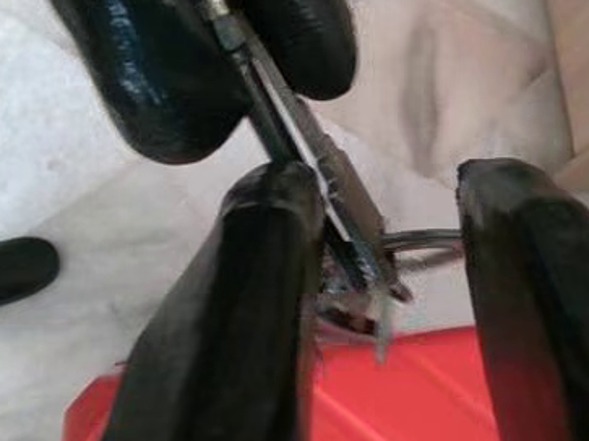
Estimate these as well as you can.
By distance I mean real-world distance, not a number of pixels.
I want to know how far point 70,325 is from point 237,198. About 70.4 cm
Depth estimate for point 320,169, please. About 10.0 cm
Is it point 469,115 or point 104,67 that's closer to the camera? Point 104,67
i need the depth for point 70,325 About 74.9 cm
